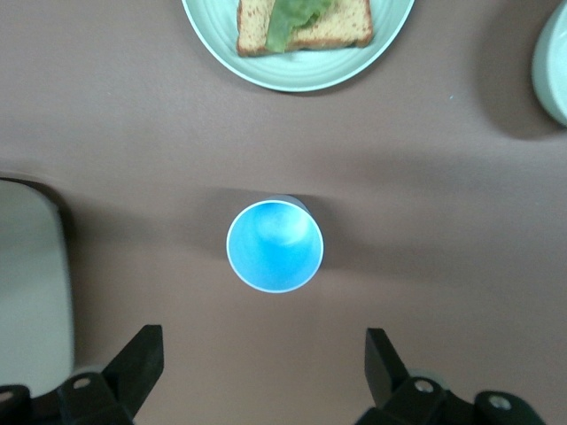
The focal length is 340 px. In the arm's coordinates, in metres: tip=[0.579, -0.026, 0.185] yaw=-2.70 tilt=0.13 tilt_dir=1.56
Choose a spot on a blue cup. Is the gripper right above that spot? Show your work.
Blue cup: pixel (275, 239)
Going straight down, the gripper lands at: (287, 238)
Gap right in the picture ≈ -0.012 m
Gap up in the picture ≈ -0.001 m
Picture right, in the arm's axes = (cos(yaw), sin(yaw)) = (cos(-2.70), sin(-2.70)) = (-0.904, -0.427)
Picture up, in the arm's axes = (-sin(yaw), cos(yaw)) = (0.427, -0.904)
Move = gap right × picture right + gap up × picture up = -0.012 × (-0.904, -0.427) + (-0.001) × (0.427, -0.904) = (0.010, 0.006) m
Target = tip + move = (0.579, -0.026) + (0.010, 0.006) = (0.589, -0.020) m
Length of the move = √(0.010² + 0.006²) = 0.012 m
Lined up (within 0.02 m)? 0.012 < 0.02, so yes
